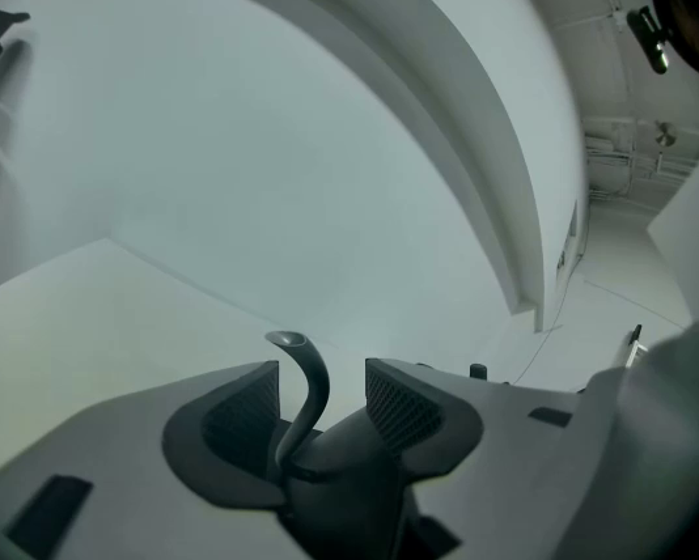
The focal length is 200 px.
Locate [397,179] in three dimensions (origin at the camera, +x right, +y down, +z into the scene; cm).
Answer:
(12.1, -24.1, 44.6)

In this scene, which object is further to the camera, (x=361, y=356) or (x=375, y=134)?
(x=361, y=356)

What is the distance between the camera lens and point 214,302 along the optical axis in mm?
357

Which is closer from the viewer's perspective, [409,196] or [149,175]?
[149,175]

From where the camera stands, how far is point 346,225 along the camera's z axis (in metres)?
0.432

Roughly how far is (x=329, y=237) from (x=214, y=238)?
24.0 centimetres

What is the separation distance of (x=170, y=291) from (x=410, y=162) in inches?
24.14

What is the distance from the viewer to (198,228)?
300 mm

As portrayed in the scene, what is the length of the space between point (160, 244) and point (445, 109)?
0.776 meters

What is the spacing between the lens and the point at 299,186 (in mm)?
356

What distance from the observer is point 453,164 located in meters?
0.507

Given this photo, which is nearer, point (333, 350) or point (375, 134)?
point (375, 134)

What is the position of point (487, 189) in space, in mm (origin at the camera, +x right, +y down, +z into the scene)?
(507, -316, 613)

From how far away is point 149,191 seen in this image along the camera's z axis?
232 millimetres

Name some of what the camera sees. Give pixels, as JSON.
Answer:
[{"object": "thin curved spout", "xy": [317, 384]}]

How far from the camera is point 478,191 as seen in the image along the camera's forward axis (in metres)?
0.596

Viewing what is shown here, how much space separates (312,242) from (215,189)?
0.222 meters

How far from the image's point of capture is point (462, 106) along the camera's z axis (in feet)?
1.265
